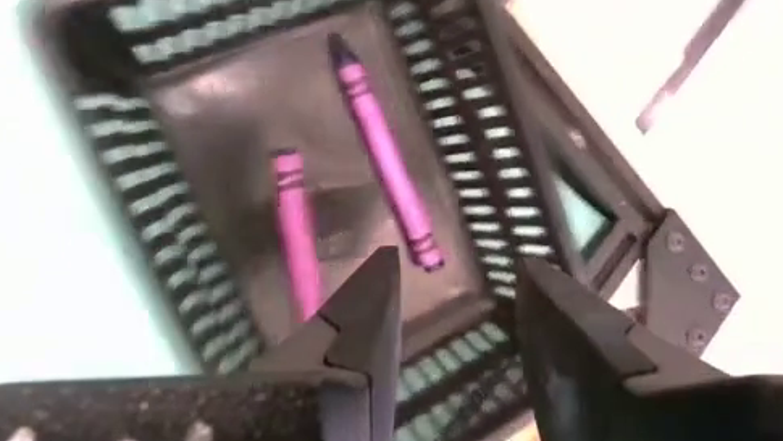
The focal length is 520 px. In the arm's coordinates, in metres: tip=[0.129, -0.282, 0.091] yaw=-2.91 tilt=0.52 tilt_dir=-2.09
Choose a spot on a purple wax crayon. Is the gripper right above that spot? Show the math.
Purple wax crayon: pixel (294, 205)
Where the gripper would land: (355, 245)
Error right in the picture ≈ -0.022 m
Error up in the picture ≈ 0.014 m
Picture right, in the arm's axes = (cos(yaw), sin(yaw)) = (cos(-2.91), sin(-2.91)) = (-0.973, -0.230)
Picture up, in the arm's axes = (-sin(yaw), cos(yaw)) = (0.230, -0.973)
Move = error right · picture right + error up · picture up = -0.022 · (-0.973, -0.230) + 0.014 · (0.230, -0.973) = (0.025, -0.009) m
Target = tip + move = (0.129, -0.282) + (0.025, -0.009) = (0.154, -0.291) m
Length of the move = √(0.025² + (-0.009)²) = 0.027 m
Lined up (within 0.02 m)? 0.027 ≥ 0.02, so no
